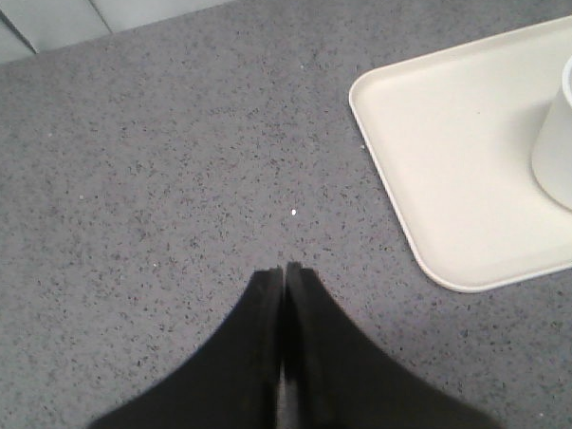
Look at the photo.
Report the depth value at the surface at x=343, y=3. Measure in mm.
around 494 mm
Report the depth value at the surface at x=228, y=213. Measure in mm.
around 378 mm
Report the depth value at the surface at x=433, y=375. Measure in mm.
around 293 mm
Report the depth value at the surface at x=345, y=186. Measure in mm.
around 374 mm
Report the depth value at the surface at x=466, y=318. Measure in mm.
around 307 mm
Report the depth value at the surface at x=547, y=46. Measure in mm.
around 410 mm
